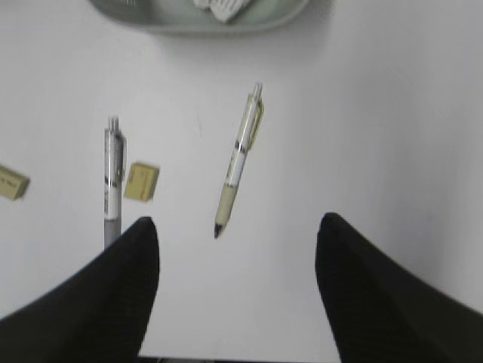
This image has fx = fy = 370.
Operator: In the camera's view, would moving the gripper a little to the left bring it sideways nearer to the eraser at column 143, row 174?
A. yes B. no
Robot: A
Operator: Is the gripper's horizontal pixel coordinate larger or smaller than the eraser's, when x is measured from the left edge of the camera image?
A. larger B. smaller
Robot: A
